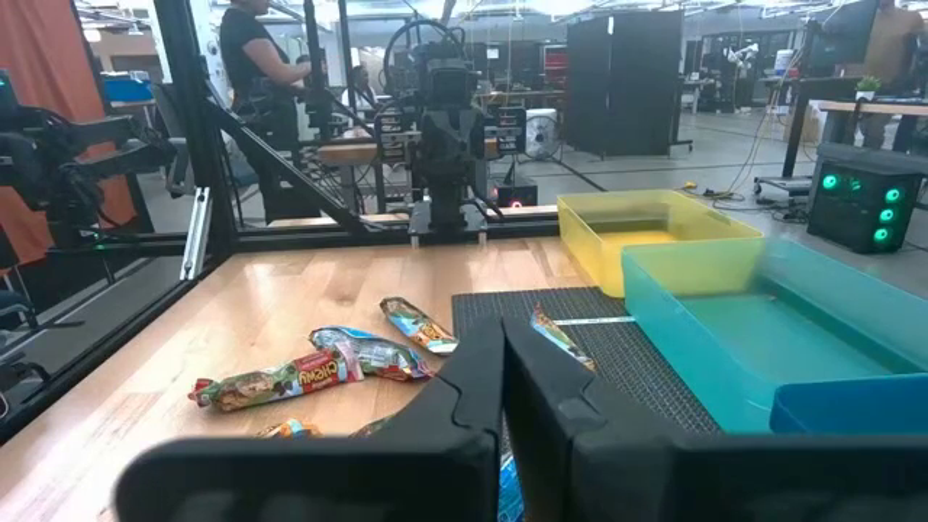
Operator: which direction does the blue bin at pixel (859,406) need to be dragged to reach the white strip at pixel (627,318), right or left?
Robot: left
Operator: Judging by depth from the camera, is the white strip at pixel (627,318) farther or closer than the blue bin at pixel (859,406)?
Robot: farther
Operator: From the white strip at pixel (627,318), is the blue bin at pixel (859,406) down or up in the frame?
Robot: down
